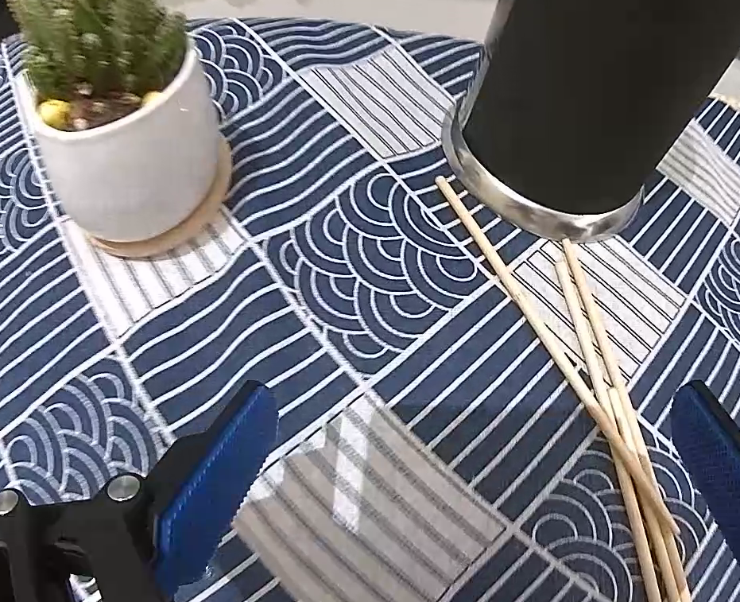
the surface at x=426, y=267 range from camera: 21 centimeters
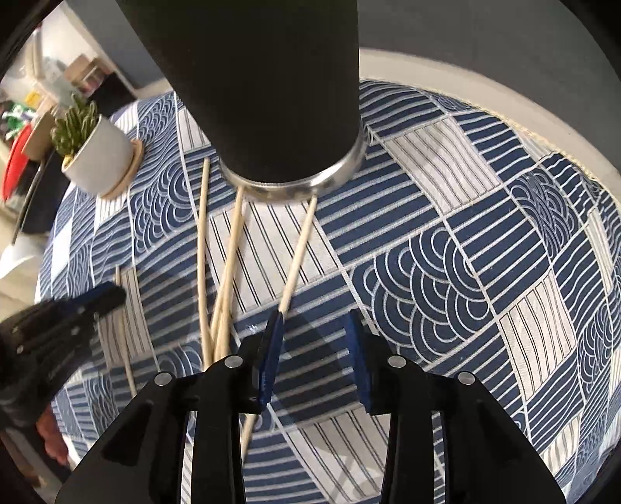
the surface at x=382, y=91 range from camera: 17 centimeters
